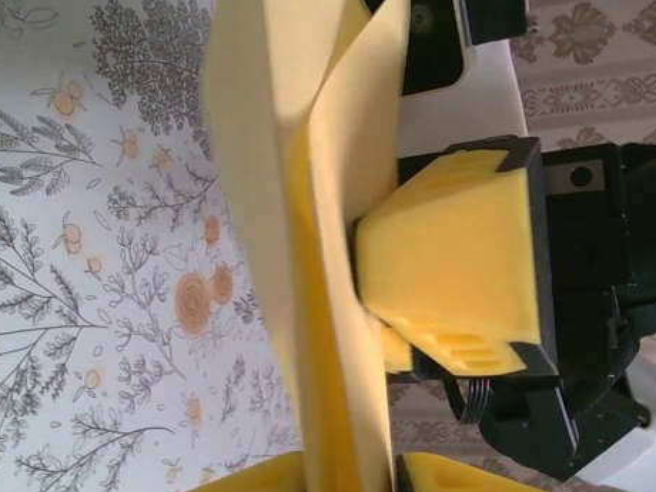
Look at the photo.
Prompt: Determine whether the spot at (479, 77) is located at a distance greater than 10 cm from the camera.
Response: Yes.

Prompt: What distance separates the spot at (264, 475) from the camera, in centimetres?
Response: 7.9 cm.

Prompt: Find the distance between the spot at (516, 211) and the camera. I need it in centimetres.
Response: 9.9 cm.

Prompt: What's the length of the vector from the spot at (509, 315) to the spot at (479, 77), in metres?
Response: 0.097 m.

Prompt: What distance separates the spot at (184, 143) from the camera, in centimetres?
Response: 36.0 cm.

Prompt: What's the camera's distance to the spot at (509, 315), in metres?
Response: 0.100 m.

